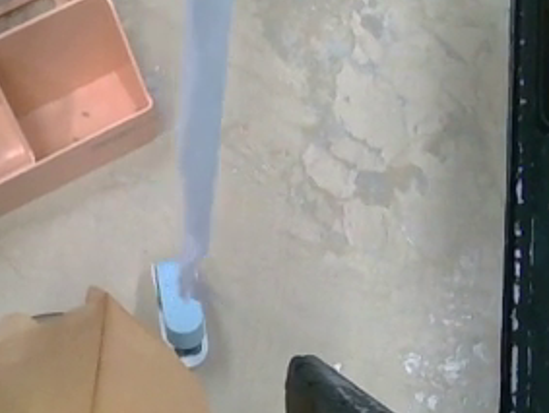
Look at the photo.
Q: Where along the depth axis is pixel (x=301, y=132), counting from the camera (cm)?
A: Roughly 53 centimeters.
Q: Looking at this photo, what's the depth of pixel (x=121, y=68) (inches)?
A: Roughly 20 inches.
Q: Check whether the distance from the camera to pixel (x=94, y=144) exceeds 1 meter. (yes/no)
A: no
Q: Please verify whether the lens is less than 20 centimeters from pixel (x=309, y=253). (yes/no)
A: no
